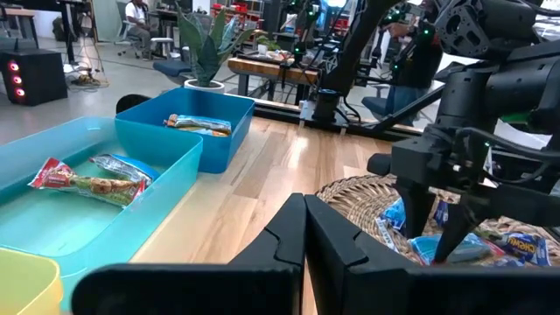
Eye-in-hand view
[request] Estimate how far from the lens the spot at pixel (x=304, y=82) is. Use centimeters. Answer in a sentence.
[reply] Along the camera's viewing axis, the spot at pixel (x=304, y=82) is 191.7 cm out.
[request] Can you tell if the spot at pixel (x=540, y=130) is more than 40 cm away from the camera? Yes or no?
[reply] No
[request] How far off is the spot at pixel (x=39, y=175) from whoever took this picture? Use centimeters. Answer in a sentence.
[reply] Along the camera's viewing axis, the spot at pixel (x=39, y=175) is 34.2 cm out.
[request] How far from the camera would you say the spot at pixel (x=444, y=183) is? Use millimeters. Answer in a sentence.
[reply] The camera is separated from the spot at pixel (x=444, y=183) by 281 mm.
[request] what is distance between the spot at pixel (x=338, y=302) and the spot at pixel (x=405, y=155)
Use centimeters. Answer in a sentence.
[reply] The distance from the spot at pixel (x=338, y=302) to the spot at pixel (x=405, y=155) is 25.0 cm.
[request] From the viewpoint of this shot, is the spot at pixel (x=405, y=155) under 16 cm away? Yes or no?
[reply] No
